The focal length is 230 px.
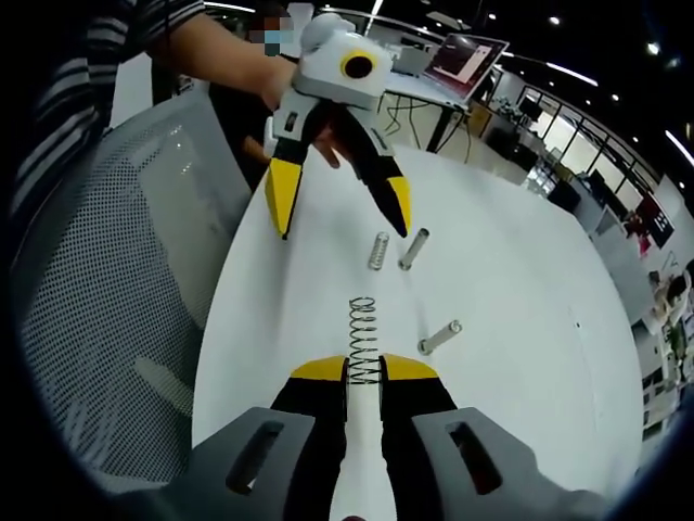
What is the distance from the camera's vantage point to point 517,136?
319.2 centimetres

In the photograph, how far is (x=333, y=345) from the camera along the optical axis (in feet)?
0.64

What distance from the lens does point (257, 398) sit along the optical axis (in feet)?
0.48

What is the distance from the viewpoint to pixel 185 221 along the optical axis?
0.626ft

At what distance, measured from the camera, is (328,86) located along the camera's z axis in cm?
14.6

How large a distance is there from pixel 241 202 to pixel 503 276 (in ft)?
1.32

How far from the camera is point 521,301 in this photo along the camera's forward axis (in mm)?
280

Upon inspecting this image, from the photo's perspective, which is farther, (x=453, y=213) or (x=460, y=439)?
(x=453, y=213)

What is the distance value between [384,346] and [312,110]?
0.22 meters

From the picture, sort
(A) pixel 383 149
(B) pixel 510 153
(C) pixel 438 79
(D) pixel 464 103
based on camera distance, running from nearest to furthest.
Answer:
(A) pixel 383 149 < (D) pixel 464 103 < (C) pixel 438 79 < (B) pixel 510 153

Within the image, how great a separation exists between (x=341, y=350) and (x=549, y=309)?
35.5 centimetres

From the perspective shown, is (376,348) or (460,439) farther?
(376,348)

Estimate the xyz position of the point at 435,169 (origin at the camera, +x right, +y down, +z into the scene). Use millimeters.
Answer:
(180, -203, 479)

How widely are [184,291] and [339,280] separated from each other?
0.546 feet

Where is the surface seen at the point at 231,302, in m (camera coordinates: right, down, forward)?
(-0.121, 0.042, 0.195)

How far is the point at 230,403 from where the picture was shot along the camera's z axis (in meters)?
0.14

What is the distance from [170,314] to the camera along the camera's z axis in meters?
0.16
